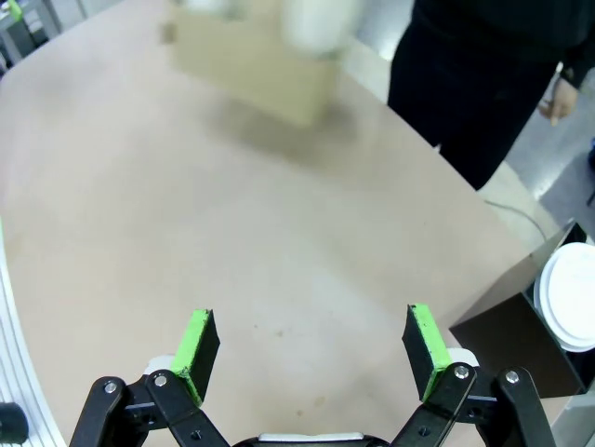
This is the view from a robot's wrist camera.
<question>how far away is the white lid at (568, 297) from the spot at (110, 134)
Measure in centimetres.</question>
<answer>It's about 59.7 centimetres.</answer>
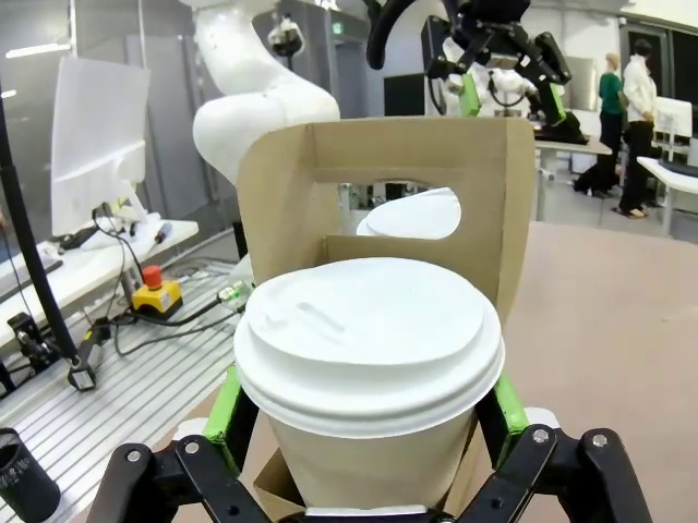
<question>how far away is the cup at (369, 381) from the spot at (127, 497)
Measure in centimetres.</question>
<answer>It's about 6.3 centimetres.</answer>
